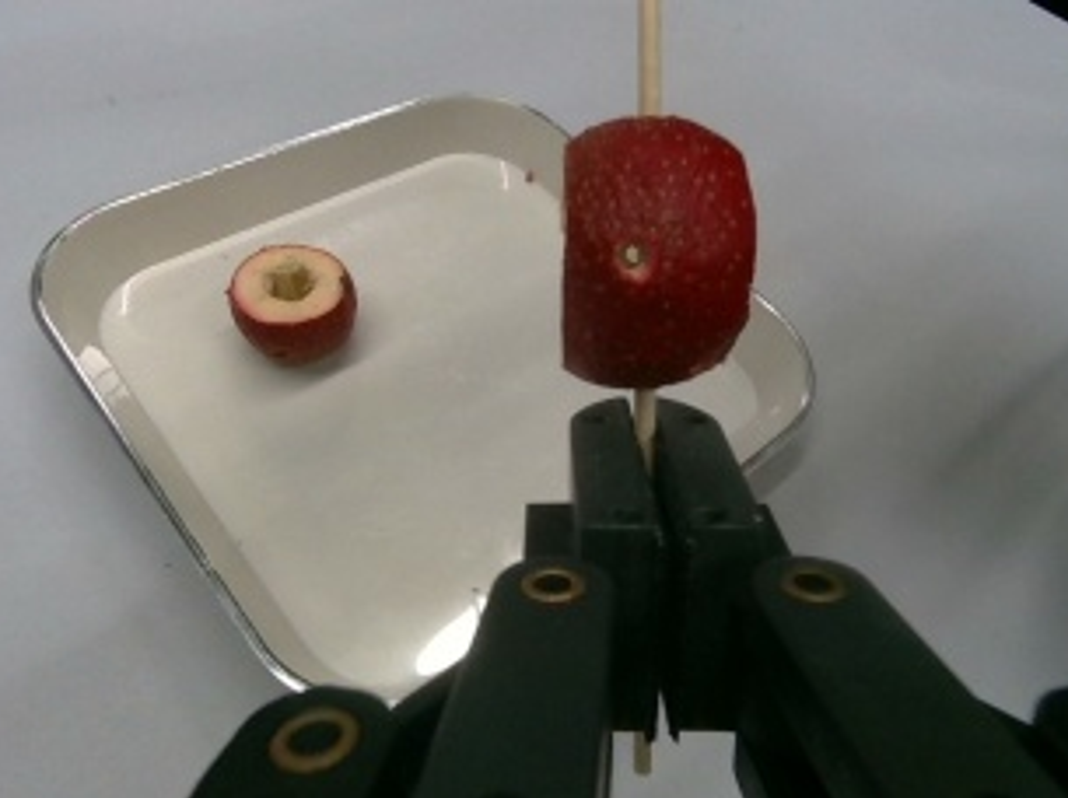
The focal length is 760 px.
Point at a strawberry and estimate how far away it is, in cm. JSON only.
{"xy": [660, 208], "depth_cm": 8.0}
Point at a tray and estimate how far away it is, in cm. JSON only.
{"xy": [344, 474], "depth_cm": 17.5}
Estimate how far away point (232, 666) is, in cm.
15.0
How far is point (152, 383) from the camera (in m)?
0.180
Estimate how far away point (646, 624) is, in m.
0.079
